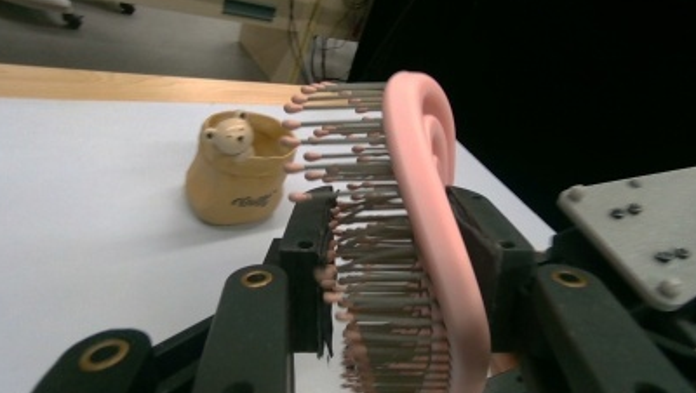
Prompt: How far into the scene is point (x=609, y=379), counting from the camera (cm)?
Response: Seen from the camera, point (x=609, y=379) lies at a depth of 4.8cm.

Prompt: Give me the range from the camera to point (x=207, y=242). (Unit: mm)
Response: From the viewpoint of this photo, point (x=207, y=242) is 313mm away.

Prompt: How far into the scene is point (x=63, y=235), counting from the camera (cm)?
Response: The camera is separated from point (x=63, y=235) by 27.1cm.

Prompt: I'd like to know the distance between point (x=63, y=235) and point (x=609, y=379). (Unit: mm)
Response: From point (x=63, y=235) to point (x=609, y=379) it is 326mm.

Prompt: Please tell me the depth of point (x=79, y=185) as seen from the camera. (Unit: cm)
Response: Point (x=79, y=185) appears at a camera distance of 30.7cm.

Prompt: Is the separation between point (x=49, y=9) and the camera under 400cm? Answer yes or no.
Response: Yes

